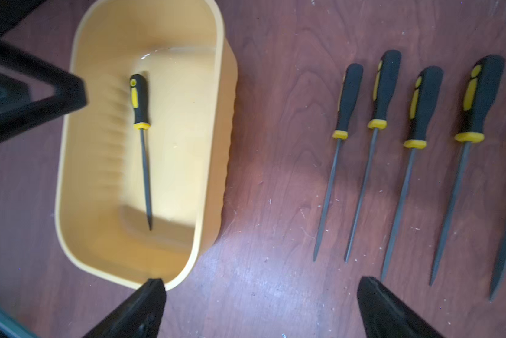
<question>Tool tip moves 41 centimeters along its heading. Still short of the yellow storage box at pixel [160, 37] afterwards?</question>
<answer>no</answer>
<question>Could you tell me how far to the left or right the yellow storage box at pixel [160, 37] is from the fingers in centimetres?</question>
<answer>left by 11.7 centimeters</answer>
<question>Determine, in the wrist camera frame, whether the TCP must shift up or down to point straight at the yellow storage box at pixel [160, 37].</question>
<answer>up</answer>
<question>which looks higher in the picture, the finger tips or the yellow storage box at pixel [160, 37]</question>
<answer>the yellow storage box at pixel [160, 37]</answer>
